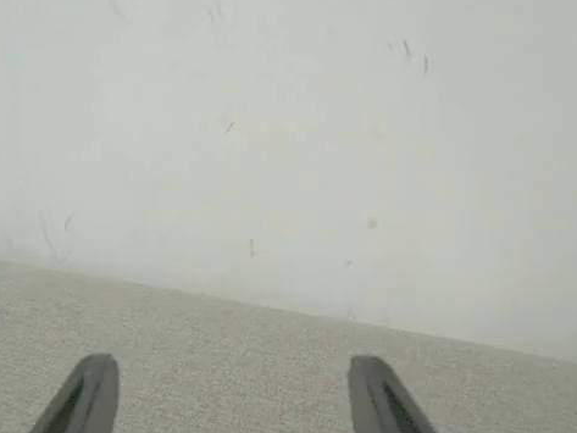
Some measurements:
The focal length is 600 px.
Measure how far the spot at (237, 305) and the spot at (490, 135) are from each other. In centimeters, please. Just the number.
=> 27.0
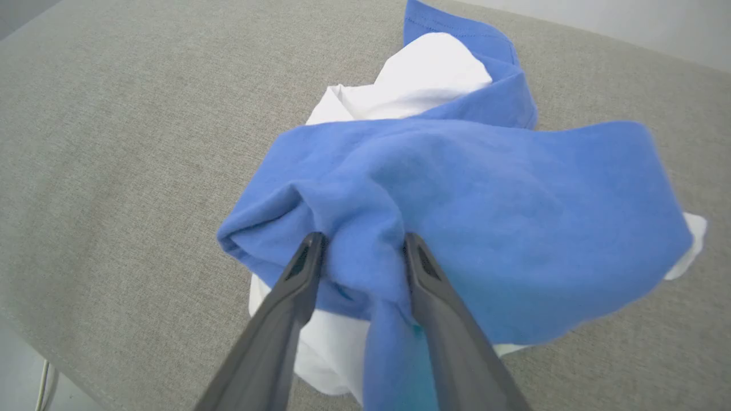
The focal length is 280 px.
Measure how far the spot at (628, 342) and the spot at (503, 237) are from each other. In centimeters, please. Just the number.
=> 11.3
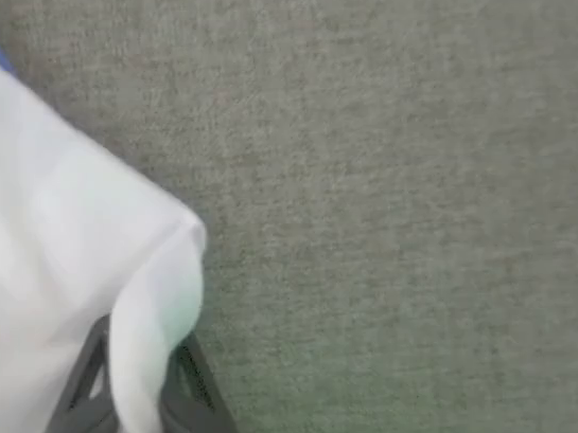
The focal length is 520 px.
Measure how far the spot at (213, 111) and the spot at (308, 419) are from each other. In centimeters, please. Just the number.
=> 6.4
